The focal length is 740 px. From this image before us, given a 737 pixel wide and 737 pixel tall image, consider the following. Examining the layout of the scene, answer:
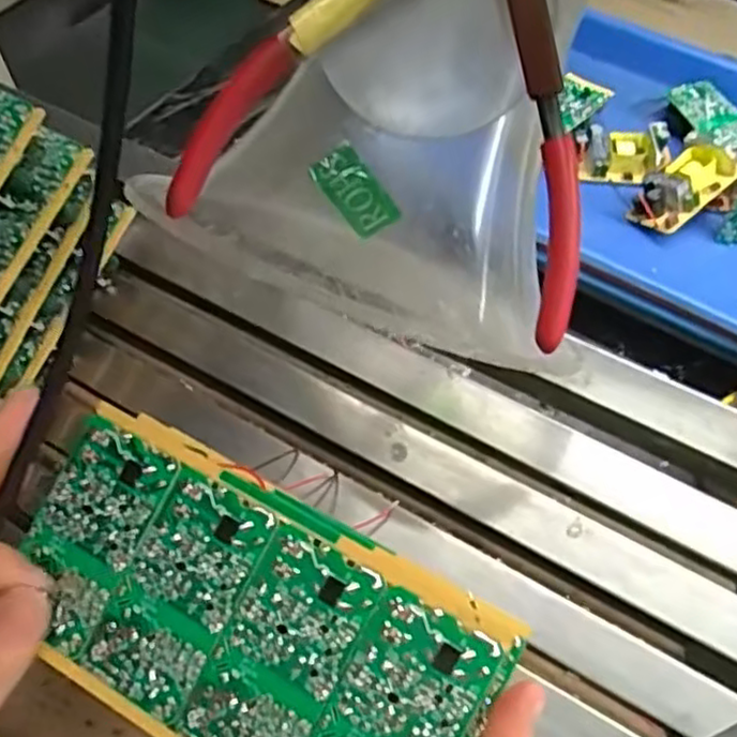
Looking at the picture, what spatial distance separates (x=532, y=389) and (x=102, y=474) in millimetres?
186

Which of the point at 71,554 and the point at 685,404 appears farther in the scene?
the point at 685,404

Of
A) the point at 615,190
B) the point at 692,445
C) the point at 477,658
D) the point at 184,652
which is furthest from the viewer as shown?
the point at 615,190

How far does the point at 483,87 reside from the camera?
23.3 centimetres

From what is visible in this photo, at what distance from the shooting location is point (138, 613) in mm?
242

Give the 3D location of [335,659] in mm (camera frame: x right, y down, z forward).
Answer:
(-10, 90, 222)

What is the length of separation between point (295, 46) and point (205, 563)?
160 mm

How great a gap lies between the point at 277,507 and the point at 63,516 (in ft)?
0.257

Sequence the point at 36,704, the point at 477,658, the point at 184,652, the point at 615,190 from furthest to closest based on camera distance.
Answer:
the point at 615,190
the point at 36,704
the point at 184,652
the point at 477,658

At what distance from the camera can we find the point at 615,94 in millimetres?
582

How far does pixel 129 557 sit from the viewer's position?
0.811 feet

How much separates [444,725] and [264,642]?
6.2cm

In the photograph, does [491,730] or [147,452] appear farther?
[147,452]

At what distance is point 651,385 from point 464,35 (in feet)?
0.567

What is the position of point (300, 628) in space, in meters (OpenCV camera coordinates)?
(-0.021, 0.082, 0.227)

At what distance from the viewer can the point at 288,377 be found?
1.182 ft

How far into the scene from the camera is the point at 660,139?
1.769 ft

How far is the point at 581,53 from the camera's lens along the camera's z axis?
603mm

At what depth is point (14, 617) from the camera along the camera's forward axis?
0.235 metres

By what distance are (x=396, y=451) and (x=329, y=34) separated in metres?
0.177

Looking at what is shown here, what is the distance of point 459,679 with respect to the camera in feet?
0.694

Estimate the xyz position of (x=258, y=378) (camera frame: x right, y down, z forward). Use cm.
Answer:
(-5.3, 0.6, 36.4)
